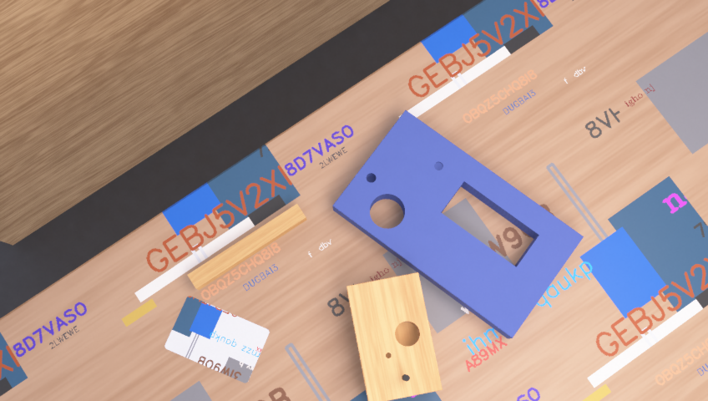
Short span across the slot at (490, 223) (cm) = 4 centimetres
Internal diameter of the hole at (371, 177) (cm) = 1 centimetre
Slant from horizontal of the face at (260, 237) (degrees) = 0°
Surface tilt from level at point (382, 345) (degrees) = 0°
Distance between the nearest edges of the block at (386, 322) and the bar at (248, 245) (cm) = 8 centimetres
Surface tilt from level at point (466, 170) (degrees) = 0°
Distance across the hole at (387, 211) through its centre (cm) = 3 centimetres
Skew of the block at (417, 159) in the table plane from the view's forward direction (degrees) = 53°
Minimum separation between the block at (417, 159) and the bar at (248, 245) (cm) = 3 centimetres
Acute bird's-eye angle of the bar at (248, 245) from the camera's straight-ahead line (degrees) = 57°
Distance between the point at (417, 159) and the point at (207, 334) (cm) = 26 centimetres
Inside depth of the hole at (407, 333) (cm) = 2 centimetres
